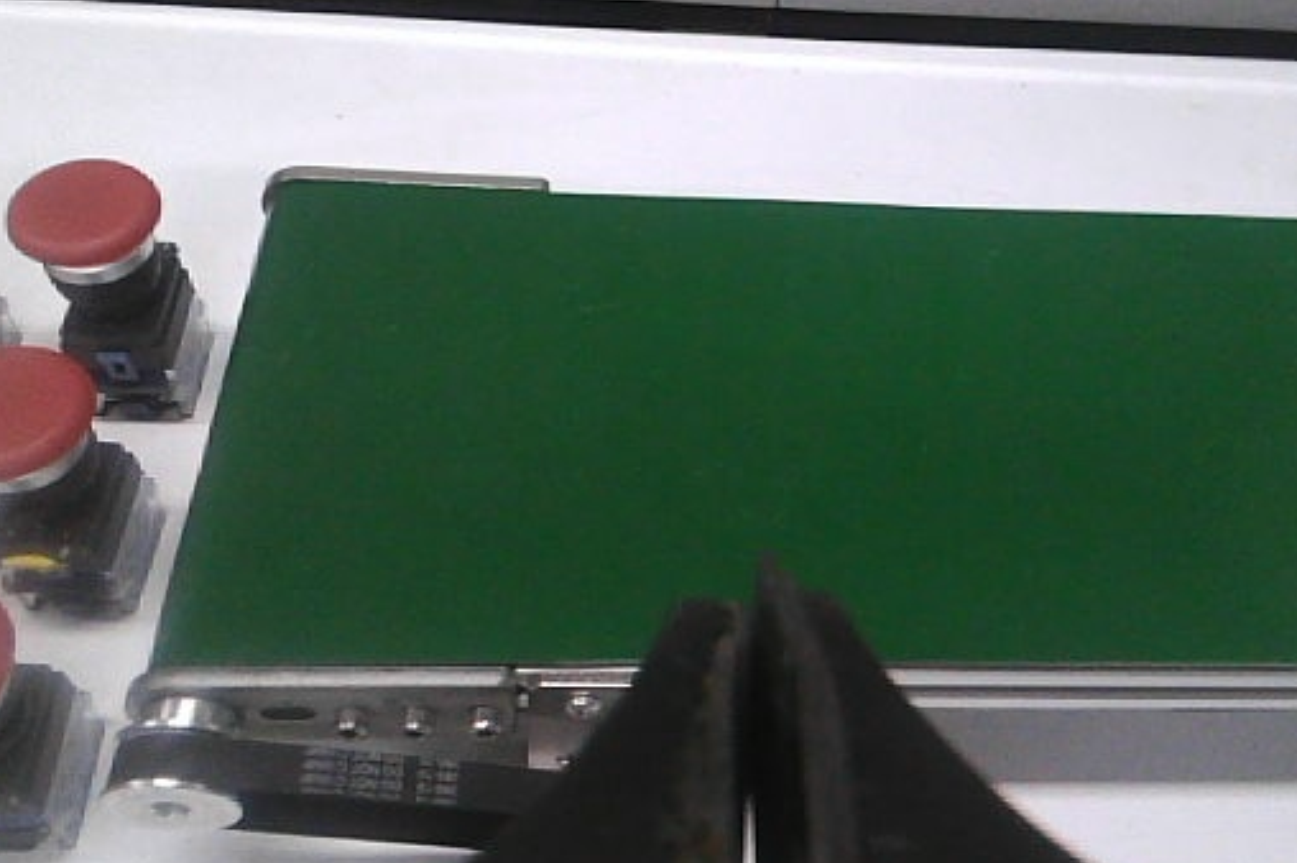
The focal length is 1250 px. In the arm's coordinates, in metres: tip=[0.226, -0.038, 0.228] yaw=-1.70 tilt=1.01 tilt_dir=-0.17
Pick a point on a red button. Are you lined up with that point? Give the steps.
Red button: pixel (82, 215)
Spot straight below the gripper: below the picture
Gap right in the picture ≈ -0.165 m
Gap up in the picture ≈ 0.198 m
Picture right, in the arm's axes = (cos(yaw), sin(yaw)) = (cos(-1.70), sin(-1.70)) = (-0.129, -0.992)
Picture up, in the arm's axes = (-sin(yaw), cos(yaw)) = (0.992, -0.129)
Move = gap right * picture right + gap up * picture up = -0.165 * (-0.129, -0.992) + 0.198 * (0.992, -0.129) = (0.218, 0.138) m
Target = tip + move = (0.226, -0.038) + (0.218, 0.138) = (0.444, 0.100) m
Length of the move = sqrt(0.218^2 + 0.138^2) = 0.258 m
Lined up (within 0.02 m)? 0.258 >= 0.02, so no
